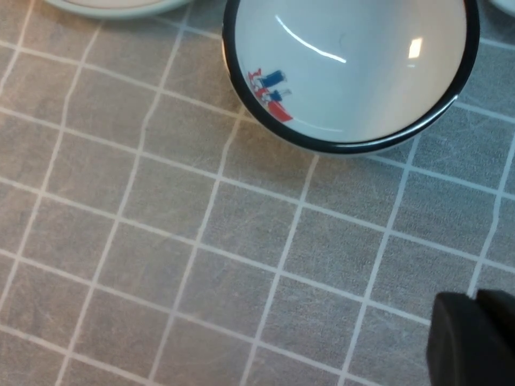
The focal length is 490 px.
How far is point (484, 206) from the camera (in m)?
0.256
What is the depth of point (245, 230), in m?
0.266
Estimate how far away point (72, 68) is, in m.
0.287
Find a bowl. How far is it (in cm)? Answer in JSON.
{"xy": [350, 68], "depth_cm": 24.7}
